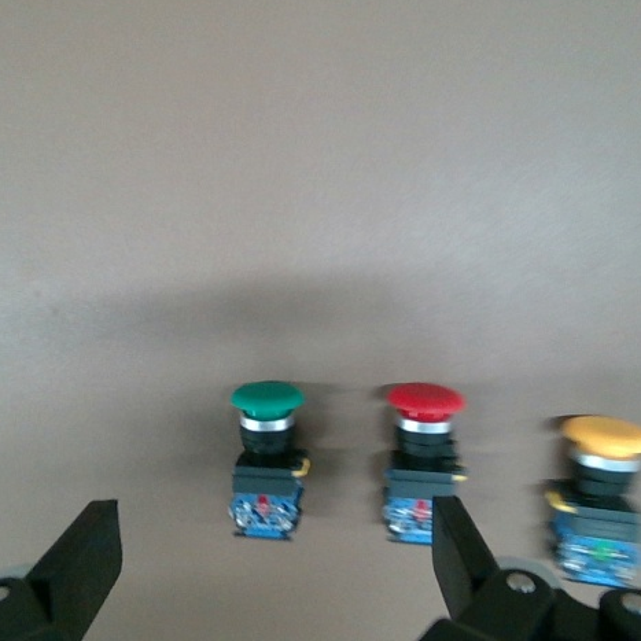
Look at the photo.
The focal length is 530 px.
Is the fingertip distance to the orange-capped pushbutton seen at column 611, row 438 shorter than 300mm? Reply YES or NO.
YES
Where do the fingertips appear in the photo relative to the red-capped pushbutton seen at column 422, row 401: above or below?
below
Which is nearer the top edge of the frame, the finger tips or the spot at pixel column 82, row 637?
the finger tips
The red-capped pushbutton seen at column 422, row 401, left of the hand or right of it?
right
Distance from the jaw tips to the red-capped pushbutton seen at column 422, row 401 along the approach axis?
around 9.5cm
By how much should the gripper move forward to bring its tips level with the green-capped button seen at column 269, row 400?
around 10.5cm
